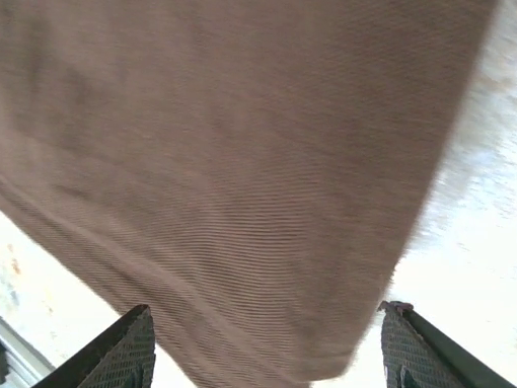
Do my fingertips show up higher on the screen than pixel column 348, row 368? yes
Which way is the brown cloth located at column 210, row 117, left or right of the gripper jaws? left
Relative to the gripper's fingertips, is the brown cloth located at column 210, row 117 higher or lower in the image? higher
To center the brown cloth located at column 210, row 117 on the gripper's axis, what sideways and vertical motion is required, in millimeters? 20mm to the left, 31mm up
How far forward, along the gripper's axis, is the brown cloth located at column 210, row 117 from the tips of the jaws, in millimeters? 67mm
